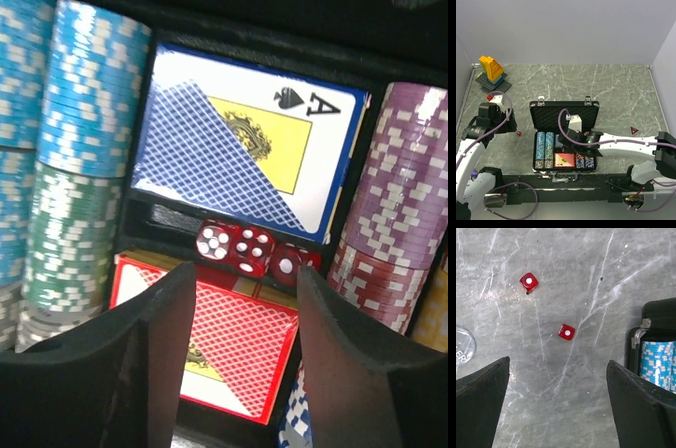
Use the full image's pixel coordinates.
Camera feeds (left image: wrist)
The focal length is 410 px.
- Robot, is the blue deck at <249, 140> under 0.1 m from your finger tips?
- yes
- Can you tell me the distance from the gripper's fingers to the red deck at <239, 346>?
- It measures 6.0 cm.
